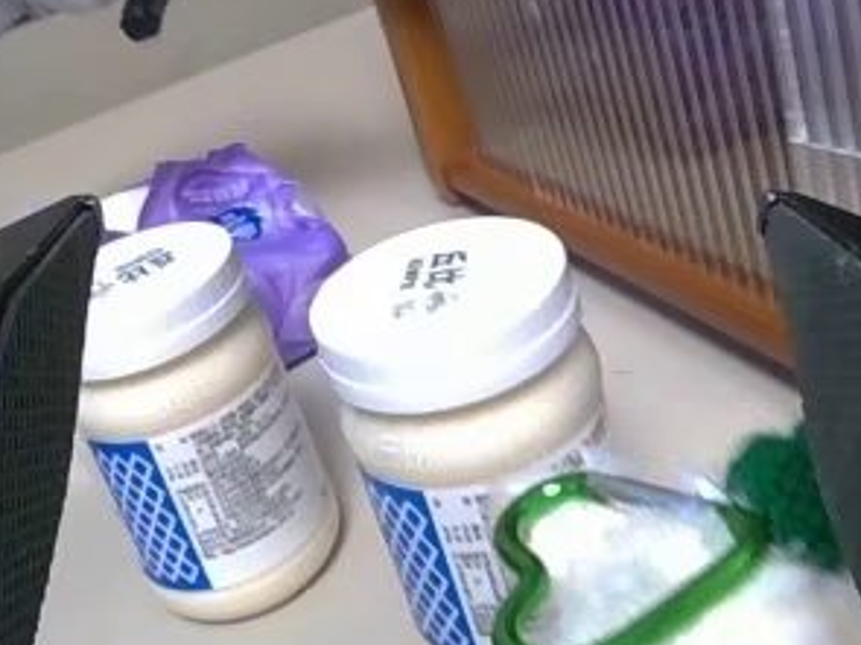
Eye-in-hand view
Roughly where is the white bottle relative to the camera, in centimetres? Use x right, y down, z forward for the axes and give x, y, z.
(-2.9, 6.9, 28.1)
